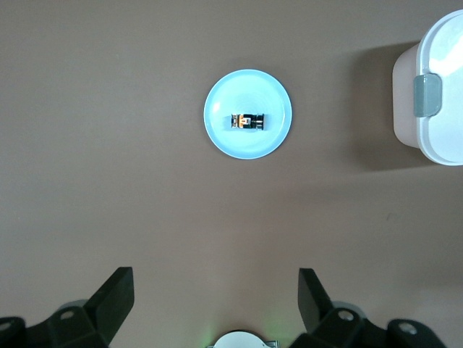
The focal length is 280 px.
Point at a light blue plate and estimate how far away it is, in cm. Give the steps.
Position in the image: (248, 90)
Edges: (248, 69), (248, 159)
Apparent size = 159 - 69 = 90 px
Physical size ≈ 18.6 cm
Depth = focal length · physical size / apparent size = 280 · 18.6 / 90 = 57.9 cm
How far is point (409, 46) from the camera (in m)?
0.57
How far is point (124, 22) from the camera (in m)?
0.59
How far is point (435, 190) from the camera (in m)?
0.62
